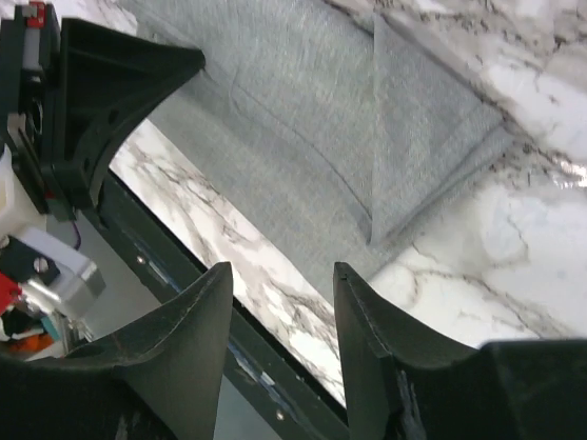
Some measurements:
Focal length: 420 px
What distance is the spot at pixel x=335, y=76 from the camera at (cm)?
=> 21.9 centimeters
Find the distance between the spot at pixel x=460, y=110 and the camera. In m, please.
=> 0.184 meters
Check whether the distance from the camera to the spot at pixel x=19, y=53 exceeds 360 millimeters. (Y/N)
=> N
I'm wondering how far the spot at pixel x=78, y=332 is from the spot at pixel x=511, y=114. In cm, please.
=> 97.3 centimeters
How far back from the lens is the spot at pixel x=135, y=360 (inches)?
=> 2.6 inches
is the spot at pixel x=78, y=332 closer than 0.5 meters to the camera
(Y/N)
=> N
